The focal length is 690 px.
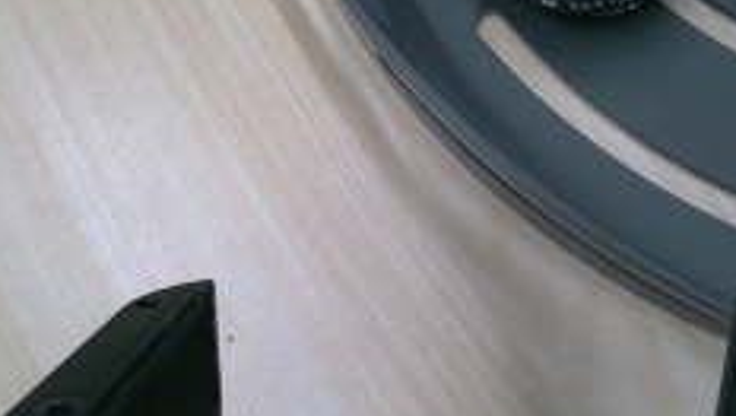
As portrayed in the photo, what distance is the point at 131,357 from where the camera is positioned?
0.250 ft

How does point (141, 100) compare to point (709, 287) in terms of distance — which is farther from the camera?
point (141, 100)

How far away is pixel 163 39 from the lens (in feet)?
0.69

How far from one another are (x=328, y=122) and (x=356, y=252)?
0.123 ft

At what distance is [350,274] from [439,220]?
2.8 cm

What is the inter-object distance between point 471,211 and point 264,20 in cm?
8.1

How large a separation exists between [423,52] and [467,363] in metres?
0.09

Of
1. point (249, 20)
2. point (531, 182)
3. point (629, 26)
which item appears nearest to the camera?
point (531, 182)

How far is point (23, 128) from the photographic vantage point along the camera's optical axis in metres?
0.21

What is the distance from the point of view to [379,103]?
0.19 metres

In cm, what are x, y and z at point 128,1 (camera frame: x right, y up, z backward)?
(-7.0, 6.0, -21.3)

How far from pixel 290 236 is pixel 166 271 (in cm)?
3.7

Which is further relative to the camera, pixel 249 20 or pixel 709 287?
pixel 249 20

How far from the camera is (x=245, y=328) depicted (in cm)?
19.1

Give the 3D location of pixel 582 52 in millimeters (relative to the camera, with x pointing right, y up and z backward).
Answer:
(57, 41, -185)

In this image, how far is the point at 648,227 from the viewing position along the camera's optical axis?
0.573 ft

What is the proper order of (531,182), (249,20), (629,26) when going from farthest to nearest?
(249,20) > (629,26) > (531,182)

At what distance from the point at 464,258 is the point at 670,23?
0.270 feet

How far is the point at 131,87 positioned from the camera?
209mm

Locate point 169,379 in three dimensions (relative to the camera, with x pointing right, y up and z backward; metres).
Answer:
(-0.023, -0.020, -0.081)

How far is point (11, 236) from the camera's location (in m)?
0.21

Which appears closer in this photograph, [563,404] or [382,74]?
[563,404]

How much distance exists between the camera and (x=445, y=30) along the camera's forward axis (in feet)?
0.63
